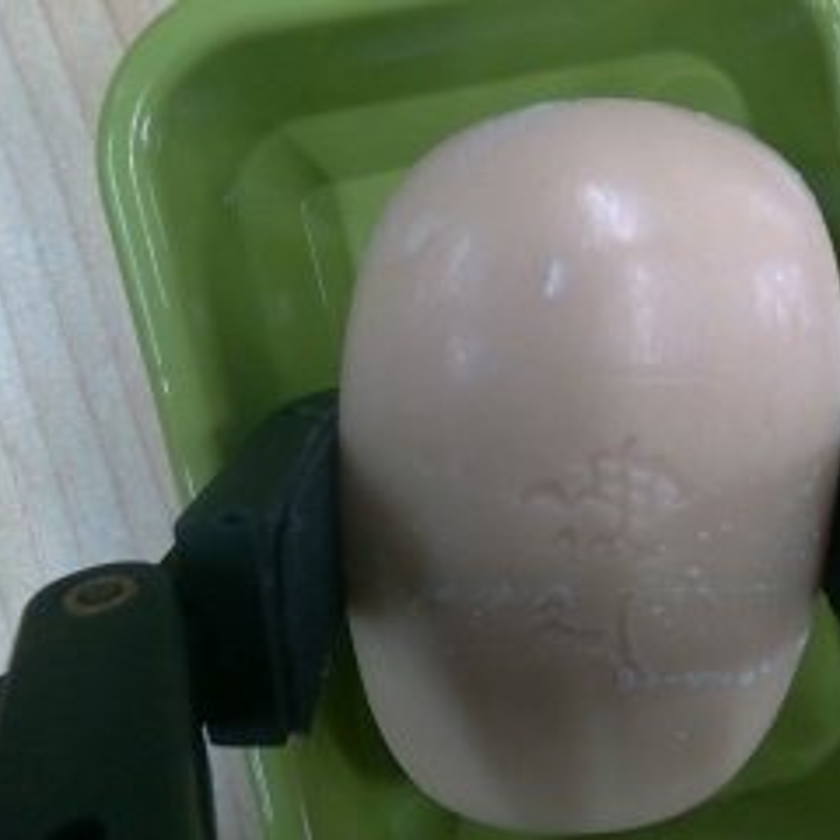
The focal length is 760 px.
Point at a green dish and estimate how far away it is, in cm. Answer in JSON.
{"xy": [285, 96], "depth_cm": 10.5}
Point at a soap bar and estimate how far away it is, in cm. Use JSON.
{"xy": [596, 351], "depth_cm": 7.2}
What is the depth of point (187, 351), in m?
0.087
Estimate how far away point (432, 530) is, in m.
0.079
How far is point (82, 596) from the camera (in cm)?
6.5
